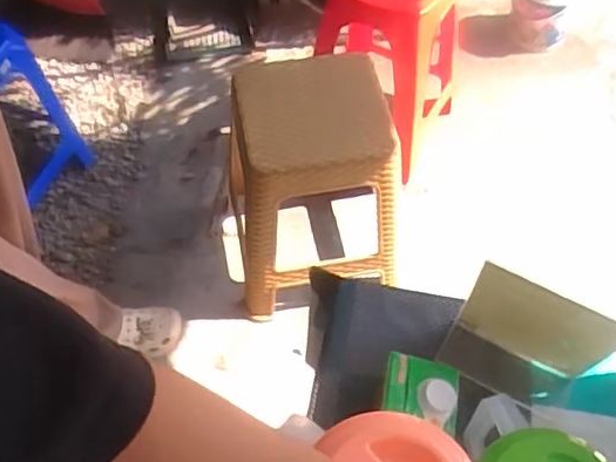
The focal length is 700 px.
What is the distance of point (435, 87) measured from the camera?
177.8 cm

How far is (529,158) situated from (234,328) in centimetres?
88.2

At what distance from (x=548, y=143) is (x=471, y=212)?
290 millimetres

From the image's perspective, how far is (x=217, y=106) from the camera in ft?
6.113

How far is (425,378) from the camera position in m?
0.659

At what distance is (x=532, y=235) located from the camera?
172.8 cm

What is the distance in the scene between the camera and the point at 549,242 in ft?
5.673

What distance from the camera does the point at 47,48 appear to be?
1.946m

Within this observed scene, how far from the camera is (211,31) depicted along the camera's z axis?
6.541ft

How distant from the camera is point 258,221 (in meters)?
1.310

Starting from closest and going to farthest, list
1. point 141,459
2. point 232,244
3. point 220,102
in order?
point 141,459, point 232,244, point 220,102

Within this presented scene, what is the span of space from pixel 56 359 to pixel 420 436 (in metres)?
0.293

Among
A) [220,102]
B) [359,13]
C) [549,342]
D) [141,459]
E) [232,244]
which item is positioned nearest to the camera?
[141,459]

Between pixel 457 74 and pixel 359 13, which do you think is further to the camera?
pixel 457 74

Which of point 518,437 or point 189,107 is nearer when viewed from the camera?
point 518,437

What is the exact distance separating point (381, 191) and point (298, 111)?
20.9 centimetres

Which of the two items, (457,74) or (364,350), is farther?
(457,74)

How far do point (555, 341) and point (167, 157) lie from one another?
4.178ft

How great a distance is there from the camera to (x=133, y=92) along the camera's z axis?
1.939m

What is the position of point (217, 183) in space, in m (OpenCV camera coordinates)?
(-0.218, -0.113, 1.705)

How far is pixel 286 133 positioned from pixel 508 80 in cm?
88.5

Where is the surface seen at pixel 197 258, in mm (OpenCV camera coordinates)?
(-250, 64, 1589)

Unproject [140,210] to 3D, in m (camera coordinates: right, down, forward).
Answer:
(-0.420, -0.050, 1.763)
